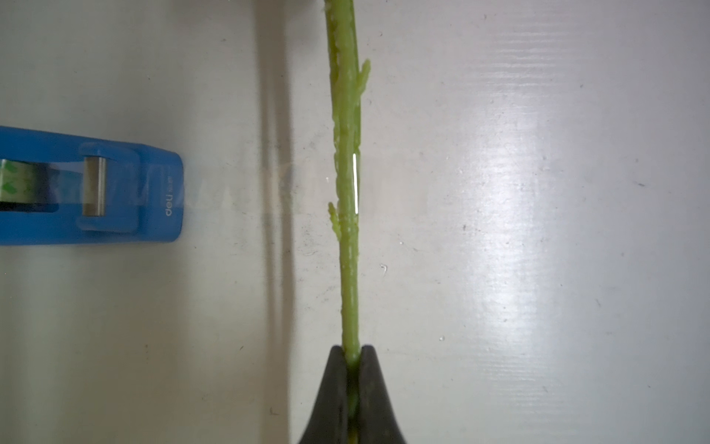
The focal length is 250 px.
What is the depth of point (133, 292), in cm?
15.5
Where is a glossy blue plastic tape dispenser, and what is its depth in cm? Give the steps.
Position in the image: (85, 190)
Endpoints: (91, 138), (91, 243)
Size in the image = 243 − 138 = 105 px
Actual size ≈ 4.9 cm
Depth = focal length × actual size ÷ size in the image = 250 × 4.9 ÷ 105 = 11.7 cm
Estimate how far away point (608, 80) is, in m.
0.150
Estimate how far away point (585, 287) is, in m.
0.149
